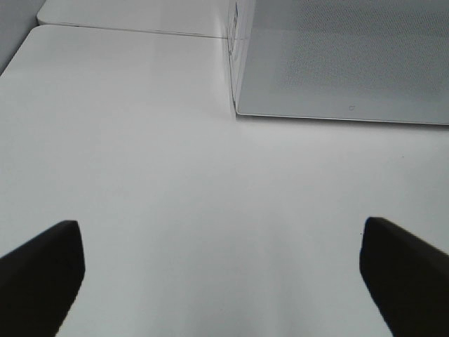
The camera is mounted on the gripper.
Query: is the white microwave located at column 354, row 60 on the gripper's right side
Result: yes
Query: Estimate how much forward motion is left before the fingertips draw level with the white microwave.
Result: 37 centimeters along the approach axis.
Query: tell me up or down in the wrist image to point at the white microwave
Result: Up from the camera's view.
